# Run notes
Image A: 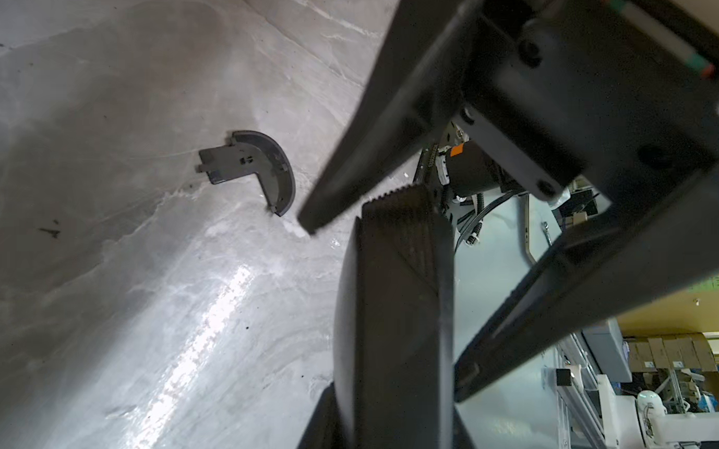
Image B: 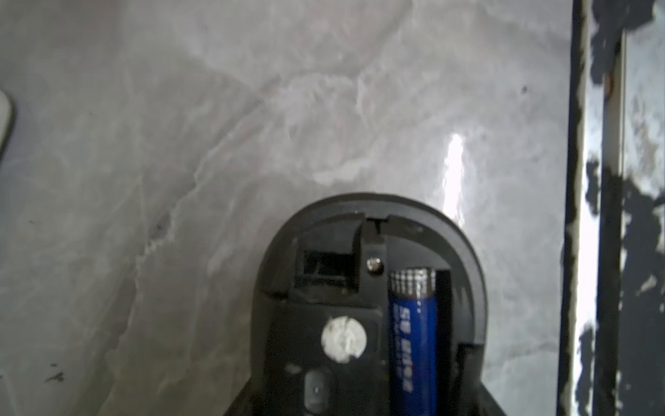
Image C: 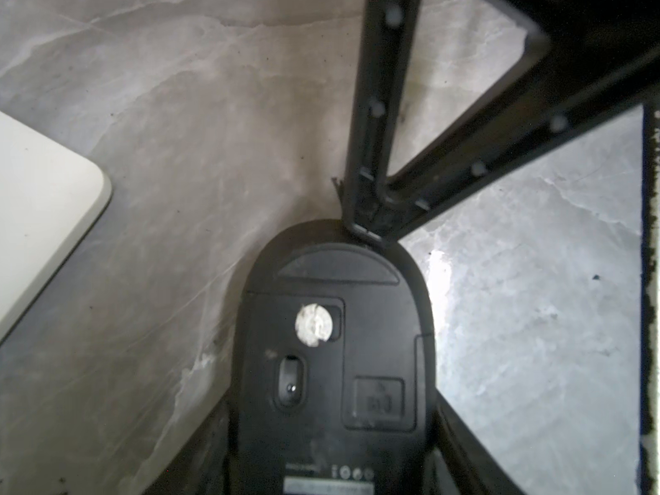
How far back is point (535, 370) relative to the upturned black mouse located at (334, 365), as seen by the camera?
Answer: Approximately 3.6 centimeters.
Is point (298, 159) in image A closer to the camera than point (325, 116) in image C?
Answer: Nope.
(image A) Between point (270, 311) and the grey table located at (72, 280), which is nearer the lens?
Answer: The grey table located at (72, 280).
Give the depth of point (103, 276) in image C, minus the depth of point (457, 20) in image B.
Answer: -2.3 centimeters.
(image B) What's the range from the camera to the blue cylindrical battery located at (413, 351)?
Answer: Approximately 7.0 centimeters.
